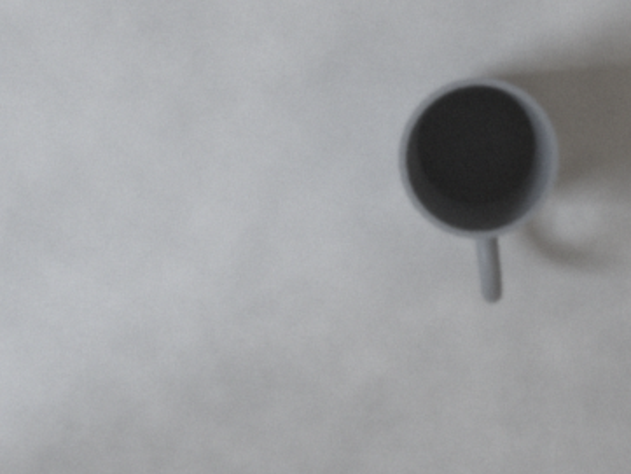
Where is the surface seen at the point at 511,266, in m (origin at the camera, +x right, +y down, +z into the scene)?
(0.101, 0.015, 0.533)

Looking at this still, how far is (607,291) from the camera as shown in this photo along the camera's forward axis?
1.730 feet

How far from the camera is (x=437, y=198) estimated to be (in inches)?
19.53

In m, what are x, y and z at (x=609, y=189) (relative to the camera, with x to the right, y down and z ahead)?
(0.149, -0.025, 0.520)

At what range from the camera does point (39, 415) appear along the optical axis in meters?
0.58

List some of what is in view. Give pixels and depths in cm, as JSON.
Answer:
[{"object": "mug", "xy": [479, 165], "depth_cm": 52.4}]

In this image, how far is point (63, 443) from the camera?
0.58 metres

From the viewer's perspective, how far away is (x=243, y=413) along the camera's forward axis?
56.5 cm

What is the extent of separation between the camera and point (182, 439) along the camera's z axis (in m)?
0.57

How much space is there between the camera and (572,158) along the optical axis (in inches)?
20.48

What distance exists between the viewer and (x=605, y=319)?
529 millimetres
